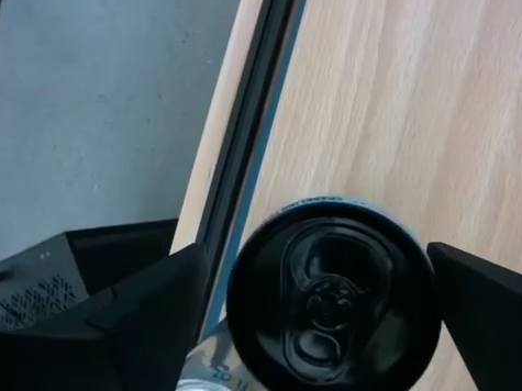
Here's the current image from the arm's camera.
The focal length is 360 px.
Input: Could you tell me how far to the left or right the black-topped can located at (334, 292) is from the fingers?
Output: Right: 4 mm
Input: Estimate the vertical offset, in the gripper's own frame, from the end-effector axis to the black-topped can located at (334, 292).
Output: Down: 3 mm
